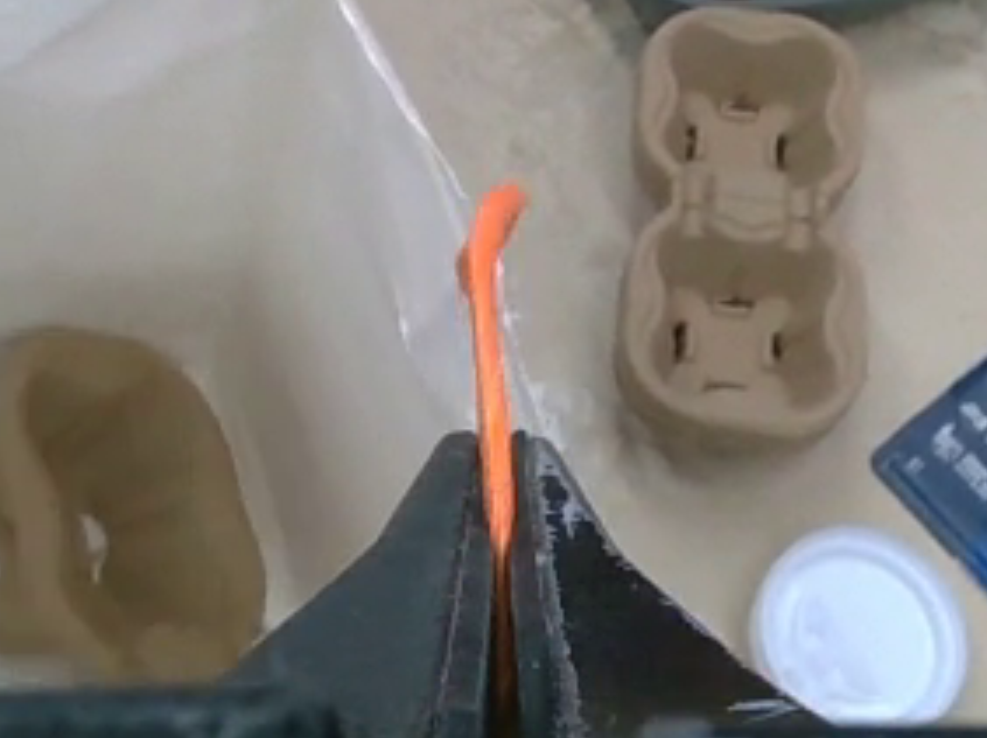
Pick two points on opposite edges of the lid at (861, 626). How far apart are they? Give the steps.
Actual size ≈ 9.4 cm
Edge pixels: (750, 626), (964, 626)
Size in pixels = 964 − 750 = 214 px
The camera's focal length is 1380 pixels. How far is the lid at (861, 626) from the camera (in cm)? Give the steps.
Distance from the camera = focal length × actual size / size in pixels = 1380 × 9.4 / 214 = 60.6 cm
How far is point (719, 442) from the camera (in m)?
0.59
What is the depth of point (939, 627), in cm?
59.9
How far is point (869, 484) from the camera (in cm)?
64.3
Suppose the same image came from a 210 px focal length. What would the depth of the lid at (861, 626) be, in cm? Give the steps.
Distance from the camera = focal length × actual size / size in pixels = 210 × 9.4 / 214 = 9.2 cm
